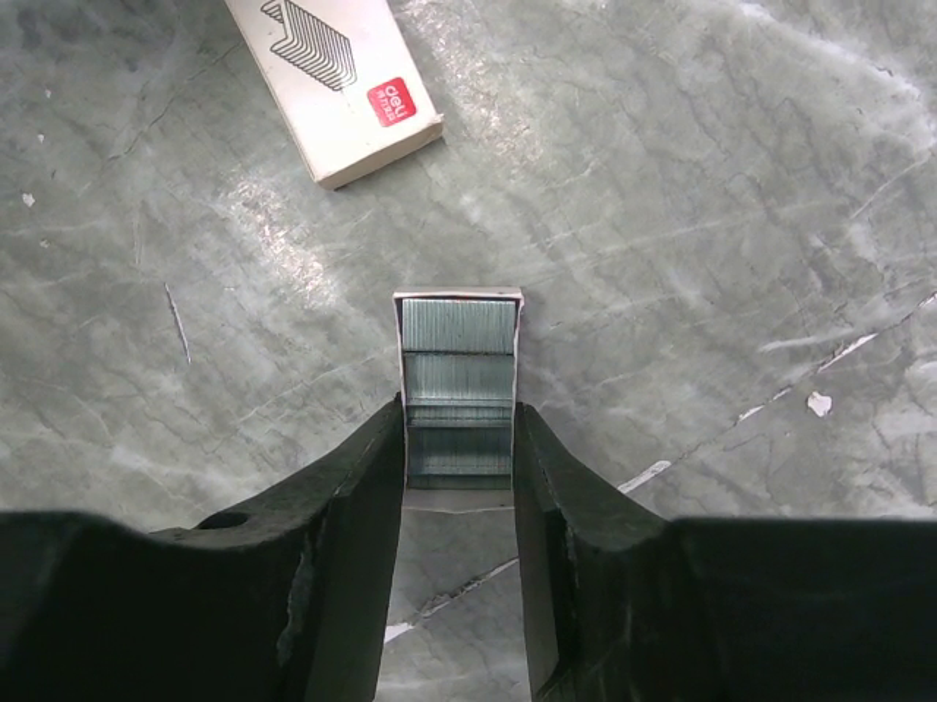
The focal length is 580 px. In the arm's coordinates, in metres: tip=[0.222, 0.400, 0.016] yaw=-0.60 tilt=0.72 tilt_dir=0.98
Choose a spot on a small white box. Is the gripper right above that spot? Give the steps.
Small white box: pixel (333, 59)
Where the gripper would land: (458, 419)
Offset right in the image: about -0.025 m
Offset up in the image: about 0.083 m
Image right, in the arm's axes = (cos(yaw), sin(yaw)) = (cos(-0.60), sin(-0.60)) = (0.825, -0.565)
Image up, in the arm's axes = (-sin(yaw), cos(yaw)) = (0.565, 0.825)
Move = offset right * image right + offset up * image up = -0.025 * (0.825, -0.565) + 0.083 * (0.565, 0.825) = (0.026, 0.083) m
New position = tip + move = (0.222, 0.400) + (0.026, 0.083) = (0.248, 0.483) m
Length of the move = sqrt(0.026^2 + 0.083^2) = 0.087 m
Lined up (within 0.02 m)? 0.087 >= 0.02, so no
